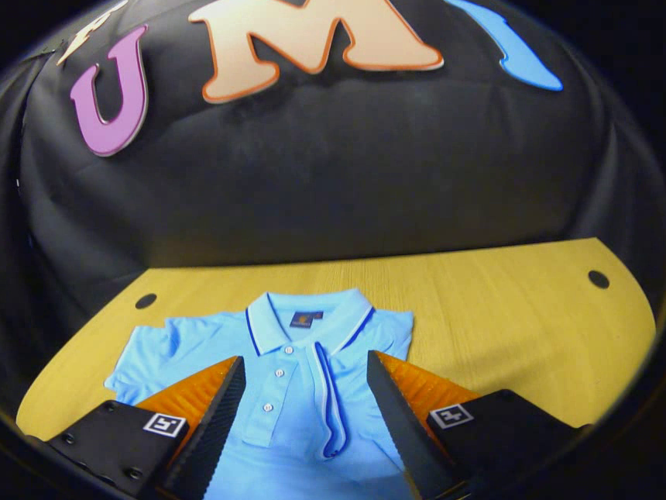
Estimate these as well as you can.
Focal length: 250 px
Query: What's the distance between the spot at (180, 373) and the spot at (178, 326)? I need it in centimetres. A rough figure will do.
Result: Approximately 10 cm.
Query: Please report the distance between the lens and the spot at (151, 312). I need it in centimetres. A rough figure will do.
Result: 35 cm or so.
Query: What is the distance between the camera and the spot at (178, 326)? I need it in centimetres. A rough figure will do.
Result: 31 cm.
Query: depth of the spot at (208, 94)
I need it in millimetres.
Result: Roughly 266 mm.
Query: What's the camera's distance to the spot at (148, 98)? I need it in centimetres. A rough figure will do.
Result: 25 cm, roughly.
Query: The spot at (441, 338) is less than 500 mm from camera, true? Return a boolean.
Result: true
